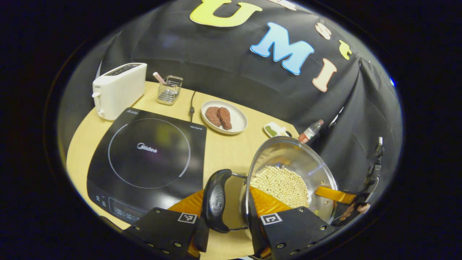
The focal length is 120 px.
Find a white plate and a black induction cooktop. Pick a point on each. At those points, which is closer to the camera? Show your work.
White plate: pixel (238, 116), depth ≈ 55.2 cm
Black induction cooktop: pixel (146, 168), depth ≈ 18.7 cm
Comparison: 18.7 < 55.2
Closer to the camera: black induction cooktop
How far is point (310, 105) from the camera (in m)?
0.755
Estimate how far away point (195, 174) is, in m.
0.236
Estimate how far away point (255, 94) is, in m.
0.675
